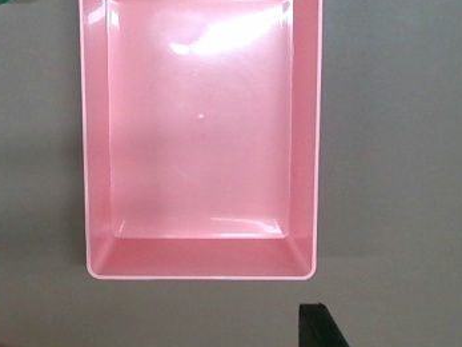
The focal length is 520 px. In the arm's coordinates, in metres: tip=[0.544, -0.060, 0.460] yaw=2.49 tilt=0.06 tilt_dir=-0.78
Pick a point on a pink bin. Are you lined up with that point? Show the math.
Pink bin: at (95, 124)
Where the gripper would land: (189, 132)
Gap right in the picture ~ -0.103 m
Gap up in the picture ~ 0.016 m
Picture right, in the arm's axes = (cos(yaw), sin(yaw)) = (cos(2.49), sin(2.49)) = (-0.795, 0.606)
Picture up, in the arm's axes = (-sin(yaw), cos(yaw)) = (-0.606, -0.795)
Move = gap right * picture right + gap up * picture up = -0.103 * (-0.795, 0.606) + 0.016 * (-0.606, -0.795) = (0.072, -0.075) m
Target = tip + move = (0.544, -0.060) + (0.072, -0.075) = (0.616, -0.135) m
Length of the move = sqrt(0.072**2 + (-0.075)**2) = 0.104 m
Lined up (within 0.02 m)? 0.104 >= 0.02, so no
